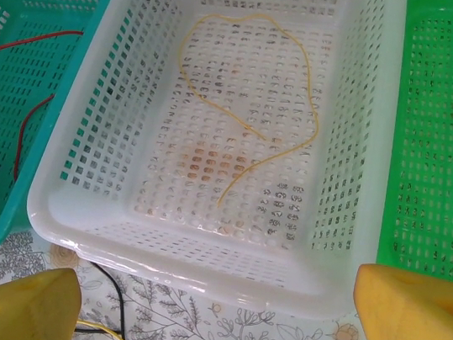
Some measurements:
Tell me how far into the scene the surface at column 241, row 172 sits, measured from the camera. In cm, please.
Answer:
34.5 cm
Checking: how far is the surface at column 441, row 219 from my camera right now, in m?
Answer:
0.311 m
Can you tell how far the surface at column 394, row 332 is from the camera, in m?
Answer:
0.078 m
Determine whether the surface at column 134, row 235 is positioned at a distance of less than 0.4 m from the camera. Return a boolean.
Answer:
true
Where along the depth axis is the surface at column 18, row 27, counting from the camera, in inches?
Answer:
18.0 in
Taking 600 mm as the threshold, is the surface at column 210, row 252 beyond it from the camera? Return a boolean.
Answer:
false
